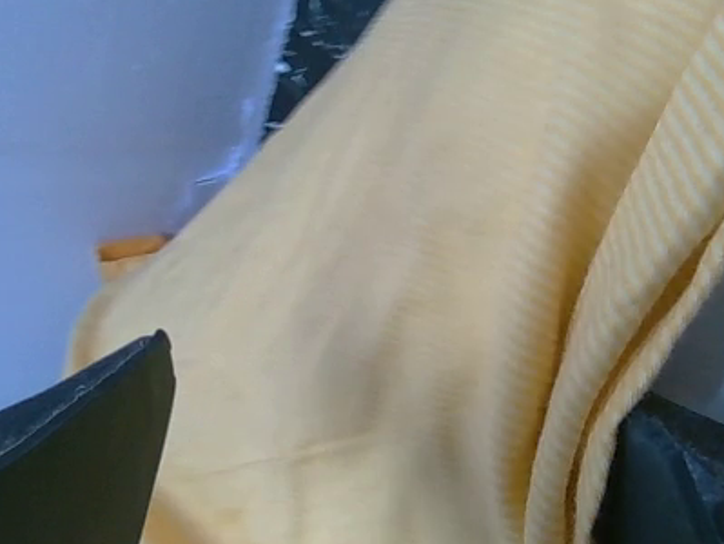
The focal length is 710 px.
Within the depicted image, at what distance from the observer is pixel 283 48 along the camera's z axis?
0.479 meters

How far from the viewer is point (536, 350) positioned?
0.128m

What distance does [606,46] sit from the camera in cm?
12.6

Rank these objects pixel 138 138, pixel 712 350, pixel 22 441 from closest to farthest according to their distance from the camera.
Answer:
1. pixel 22 441
2. pixel 712 350
3. pixel 138 138

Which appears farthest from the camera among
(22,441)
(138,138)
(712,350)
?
(138,138)

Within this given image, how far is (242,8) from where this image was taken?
46.1cm

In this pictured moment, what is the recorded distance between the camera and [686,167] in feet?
0.325

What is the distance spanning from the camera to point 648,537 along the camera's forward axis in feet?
0.303

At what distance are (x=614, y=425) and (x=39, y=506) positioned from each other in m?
0.079

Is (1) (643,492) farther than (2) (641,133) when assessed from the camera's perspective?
No

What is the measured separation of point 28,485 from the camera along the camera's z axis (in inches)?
3.36

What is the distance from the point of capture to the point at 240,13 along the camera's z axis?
46.5 cm

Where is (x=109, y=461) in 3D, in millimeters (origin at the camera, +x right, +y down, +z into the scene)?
(-39, 29, 111)

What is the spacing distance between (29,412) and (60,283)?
47.7 centimetres

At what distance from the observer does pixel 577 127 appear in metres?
0.127

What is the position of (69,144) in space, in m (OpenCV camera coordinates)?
(-0.192, -0.084, 0.464)

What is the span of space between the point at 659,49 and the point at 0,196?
0.447 m

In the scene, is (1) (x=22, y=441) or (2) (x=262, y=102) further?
(2) (x=262, y=102)

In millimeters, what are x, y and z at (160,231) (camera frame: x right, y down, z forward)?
(-157, -32, 556)

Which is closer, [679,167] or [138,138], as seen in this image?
[679,167]

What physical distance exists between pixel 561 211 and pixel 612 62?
2.8 cm

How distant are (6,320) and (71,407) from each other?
488mm
